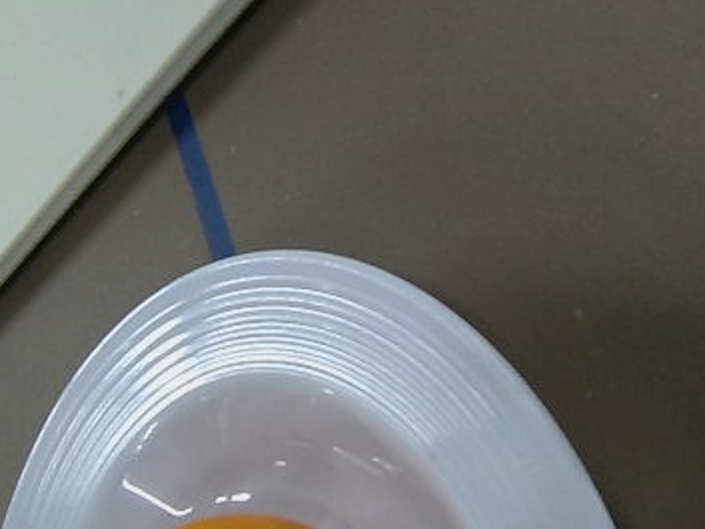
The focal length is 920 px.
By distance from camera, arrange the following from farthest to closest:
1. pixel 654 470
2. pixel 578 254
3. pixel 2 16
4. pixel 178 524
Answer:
pixel 2 16
pixel 178 524
pixel 578 254
pixel 654 470

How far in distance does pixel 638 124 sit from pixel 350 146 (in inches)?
3.42

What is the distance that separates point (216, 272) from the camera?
23.1 centimetres

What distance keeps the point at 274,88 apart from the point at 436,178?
75mm

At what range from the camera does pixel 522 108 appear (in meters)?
0.220

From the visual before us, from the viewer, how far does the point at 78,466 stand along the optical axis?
0.263 m

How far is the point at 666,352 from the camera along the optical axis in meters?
0.182

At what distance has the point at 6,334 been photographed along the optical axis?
0.373m

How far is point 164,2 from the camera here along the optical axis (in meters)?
0.332

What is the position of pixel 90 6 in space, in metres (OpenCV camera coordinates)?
(-0.099, -0.098, 0.369)

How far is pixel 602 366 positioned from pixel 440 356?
0.037m

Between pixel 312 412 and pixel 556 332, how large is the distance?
59 mm

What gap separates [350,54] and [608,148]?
9.2cm

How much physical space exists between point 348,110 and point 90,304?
131mm

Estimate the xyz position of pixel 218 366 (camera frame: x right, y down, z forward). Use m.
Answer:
(-0.033, 0.025, 0.230)

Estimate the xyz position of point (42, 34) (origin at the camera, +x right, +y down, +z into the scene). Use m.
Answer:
(-0.125, -0.093, 0.393)

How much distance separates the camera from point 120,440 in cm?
25.4

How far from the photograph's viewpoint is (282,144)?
279mm

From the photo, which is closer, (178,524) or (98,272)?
(178,524)

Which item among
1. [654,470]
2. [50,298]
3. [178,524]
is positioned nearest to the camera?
[654,470]

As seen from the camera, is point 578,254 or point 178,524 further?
point 178,524

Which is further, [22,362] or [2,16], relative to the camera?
[2,16]

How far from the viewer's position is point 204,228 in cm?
29.7
